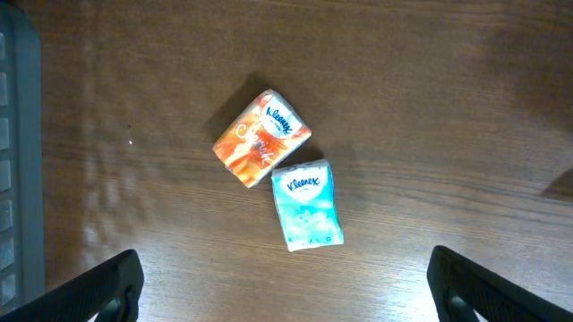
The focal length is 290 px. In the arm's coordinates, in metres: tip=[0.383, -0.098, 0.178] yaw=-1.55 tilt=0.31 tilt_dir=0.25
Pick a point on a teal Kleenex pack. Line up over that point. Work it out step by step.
Teal Kleenex pack: at (303, 182)
Where the gripper would land: (300, 172)
Gap right in the picture ≈ 0.002 m
Gap up in the picture ≈ -0.009 m
Picture right, in the arm's axes = (cos(yaw), sin(yaw)) = (cos(-1.55), sin(-1.55)) = (0.021, -1.000)
Picture up, in the arm's axes = (-sin(yaw), cos(yaw)) = (1.000, 0.021)
Move = gap right × picture right + gap up × picture up = 0.002 × (0.021, -1.000) + (-0.009) × (1.000, 0.021) = (-0.009, -0.002) m
Goal = tip + move = (0.383, -0.098) + (-0.009, -0.002) = (0.374, -0.100) m
Length of the move = √((-0.009)² + (-0.002)²) = 0.009 m
Lined up before moving (within 0.02 m)? 0.009 < 0.02, so yes
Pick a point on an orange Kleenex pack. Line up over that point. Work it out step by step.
Orange Kleenex pack: at (267, 132)
Where the gripper would land: (300, 172)
Gap right in the picture ≈ -0.029 m
Gap up in the picture ≈ 0.034 m
Picture right, in the arm's axes = (cos(yaw), sin(yaw)) = (cos(-1.55), sin(-1.55)) = (0.021, -1.000)
Picture up, in the arm's axes = (-sin(yaw), cos(yaw)) = (1.000, 0.021)
Move = gap right × picture right + gap up × picture up = -0.029 × (0.021, -1.000) + 0.034 × (1.000, 0.021) = (0.033, 0.030) m
Goal = tip + move = (0.383, -0.098) + (0.033, 0.030) = (0.416, -0.068) m
Length of the move = √(0.033² + 0.030²) = 0.045 m
Lined up before moving (within 0.02 m)? 0.045 ≥ 0.02, so no
